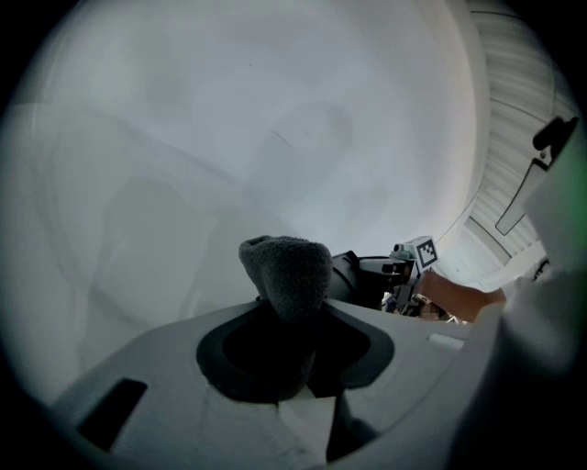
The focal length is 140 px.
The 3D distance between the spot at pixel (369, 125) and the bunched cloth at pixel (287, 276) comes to 494 mm.
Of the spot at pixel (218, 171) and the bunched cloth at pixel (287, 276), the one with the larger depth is the spot at pixel (218, 171).
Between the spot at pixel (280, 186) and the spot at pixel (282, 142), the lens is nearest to the spot at pixel (282, 142).
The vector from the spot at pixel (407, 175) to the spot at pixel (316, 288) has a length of 718 mm.
